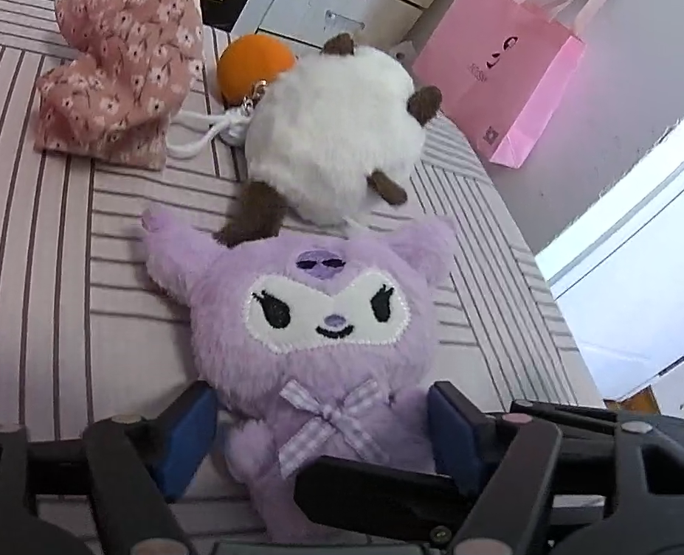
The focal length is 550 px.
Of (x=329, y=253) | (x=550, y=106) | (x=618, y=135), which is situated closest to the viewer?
(x=329, y=253)

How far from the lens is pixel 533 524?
66 mm

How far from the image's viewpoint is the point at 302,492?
129 millimetres

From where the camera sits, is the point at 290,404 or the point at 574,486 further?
the point at 290,404

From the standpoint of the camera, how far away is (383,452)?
146 millimetres

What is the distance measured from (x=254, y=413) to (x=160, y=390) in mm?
32

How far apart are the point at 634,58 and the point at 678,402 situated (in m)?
1.202

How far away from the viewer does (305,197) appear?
8.72 inches

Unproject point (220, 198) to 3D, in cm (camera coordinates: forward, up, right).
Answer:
(22.4, 3.3, -5.0)

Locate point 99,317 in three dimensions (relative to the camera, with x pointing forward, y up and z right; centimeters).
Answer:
(16.1, -1.3, -7.6)

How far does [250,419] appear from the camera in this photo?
0.153 metres

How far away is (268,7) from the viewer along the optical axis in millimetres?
1036

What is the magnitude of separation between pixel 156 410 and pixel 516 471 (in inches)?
4.35

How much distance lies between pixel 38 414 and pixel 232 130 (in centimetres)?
15.9

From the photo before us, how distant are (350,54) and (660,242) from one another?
90.2cm

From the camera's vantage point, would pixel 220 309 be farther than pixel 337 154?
No

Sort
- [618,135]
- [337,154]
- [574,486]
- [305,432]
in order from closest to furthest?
[574,486] → [305,432] → [337,154] → [618,135]

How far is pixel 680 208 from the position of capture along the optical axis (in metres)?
0.826

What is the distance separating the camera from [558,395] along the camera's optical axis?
27.7cm

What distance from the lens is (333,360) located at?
153 millimetres

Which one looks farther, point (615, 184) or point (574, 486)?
point (615, 184)

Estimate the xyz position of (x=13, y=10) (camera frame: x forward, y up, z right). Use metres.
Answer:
(0.218, 0.135, -0.165)

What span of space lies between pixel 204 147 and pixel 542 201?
756 millimetres
